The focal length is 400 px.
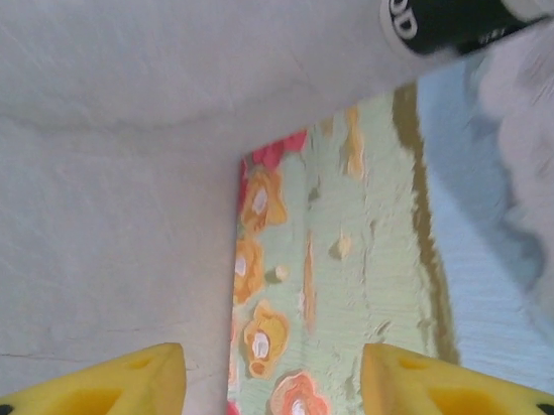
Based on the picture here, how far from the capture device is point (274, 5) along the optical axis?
273mm

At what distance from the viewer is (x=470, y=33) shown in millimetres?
300

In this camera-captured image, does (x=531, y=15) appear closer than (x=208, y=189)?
No

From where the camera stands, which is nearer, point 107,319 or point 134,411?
point 134,411

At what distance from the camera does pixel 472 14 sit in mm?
280

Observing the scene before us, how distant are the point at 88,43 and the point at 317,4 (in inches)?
6.72

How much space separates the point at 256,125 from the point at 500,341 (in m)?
0.186

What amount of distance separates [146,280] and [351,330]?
0.360ft

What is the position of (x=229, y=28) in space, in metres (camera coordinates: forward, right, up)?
(0.251, -0.030, 0.113)

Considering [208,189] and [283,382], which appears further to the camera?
[208,189]

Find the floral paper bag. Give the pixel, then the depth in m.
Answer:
(337, 305), 0.162 m

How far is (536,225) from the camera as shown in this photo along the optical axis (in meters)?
0.103

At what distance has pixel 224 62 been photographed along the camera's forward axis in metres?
0.245

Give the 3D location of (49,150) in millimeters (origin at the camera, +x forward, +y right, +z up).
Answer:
(187, -108, 27)

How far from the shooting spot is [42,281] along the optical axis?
0.586ft

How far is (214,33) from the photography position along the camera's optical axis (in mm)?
244

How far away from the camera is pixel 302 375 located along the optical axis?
17.4 centimetres

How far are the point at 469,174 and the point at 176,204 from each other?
0.493 ft
